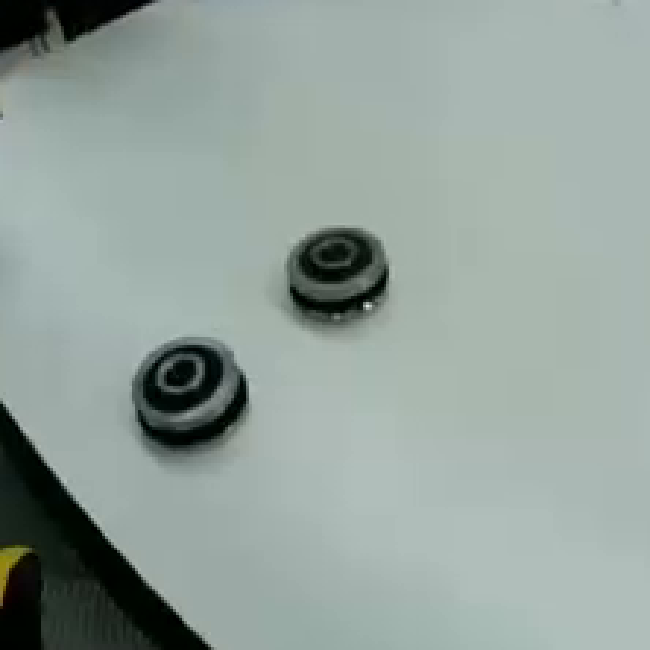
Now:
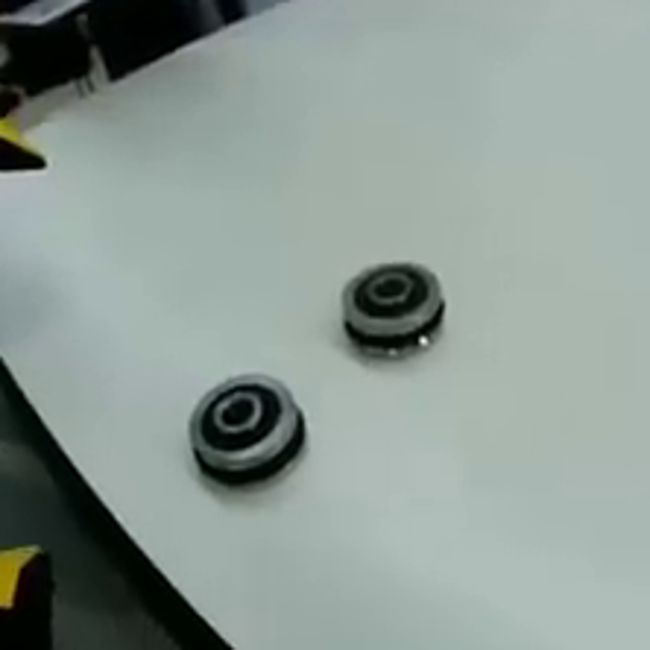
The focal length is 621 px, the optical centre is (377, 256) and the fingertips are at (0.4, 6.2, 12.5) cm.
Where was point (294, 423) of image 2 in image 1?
[236, 385]
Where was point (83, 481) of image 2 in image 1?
[29, 445]
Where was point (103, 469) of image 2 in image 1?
[47, 432]
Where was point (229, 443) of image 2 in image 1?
[171, 404]
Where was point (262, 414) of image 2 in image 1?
[204, 375]
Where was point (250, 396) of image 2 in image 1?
[192, 358]
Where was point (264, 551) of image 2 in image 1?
[208, 516]
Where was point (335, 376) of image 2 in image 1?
[278, 340]
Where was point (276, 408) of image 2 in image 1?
[218, 370]
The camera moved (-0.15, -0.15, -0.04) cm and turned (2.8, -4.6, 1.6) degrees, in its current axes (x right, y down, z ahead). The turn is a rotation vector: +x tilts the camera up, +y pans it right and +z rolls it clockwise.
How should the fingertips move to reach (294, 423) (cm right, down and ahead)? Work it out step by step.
Match in image 1: (236, 385)
Lens distortion: small
Without the rotation = (236, 385) rotated by (-2.8, 4.6, -1.6) degrees = (290, 418)
Parallax in y = 418 − 423 = -5 px, too small to triangulate
Estimated depth ≈ 21.7 cm
Right of the camera ≈ -3.0 cm
Down from the camera ≈ 6.0 cm
Offset = (right, down, depth) − fingertips = (-3.0, 6.0, 21.7) − (0.4, 6.2, 12.5) = (-3.4, -0.2, 9.2) cm
Is that point where the fingertips would close? no
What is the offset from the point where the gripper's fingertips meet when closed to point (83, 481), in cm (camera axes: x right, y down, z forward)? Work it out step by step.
Match in image 1: (29, 445)
Lens distortion: too large to triangulate
Estimated depth ≈ 23.1 cm
Right of the camera ≈ -12.5 cm
Down from the camera ≈ 9.6 cm
Offset = (right, down, depth) − fingertips = (-12.5, 9.6, 23.1) − (0.4, 6.2, 12.5) = (-12.9, 3.4, 10.6) cm
Is that point where the fingertips would close? no
